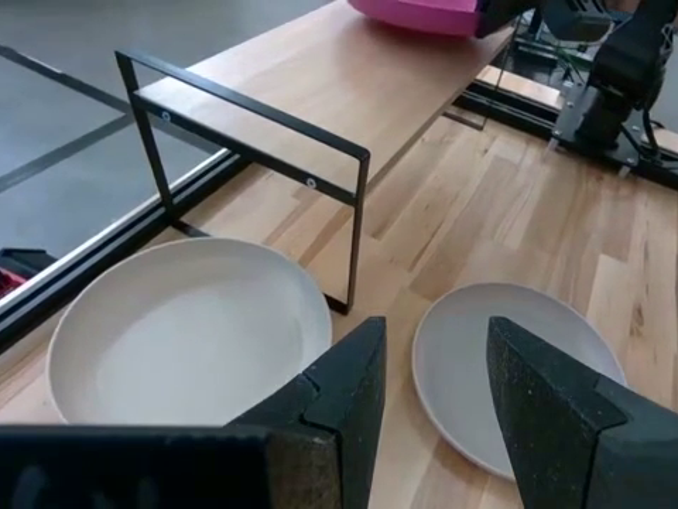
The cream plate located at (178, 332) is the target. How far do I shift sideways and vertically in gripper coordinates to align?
The in-plane displacement from the gripper axis to the cream plate located at (178, 332) amounts to 195 mm left and 132 mm down.
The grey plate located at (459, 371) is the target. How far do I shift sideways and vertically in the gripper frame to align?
Aligning the claw with the grey plate located at (459, 371) in the gripper's own frame takes 40 mm right and 171 mm down.
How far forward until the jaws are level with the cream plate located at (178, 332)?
About 237 mm.
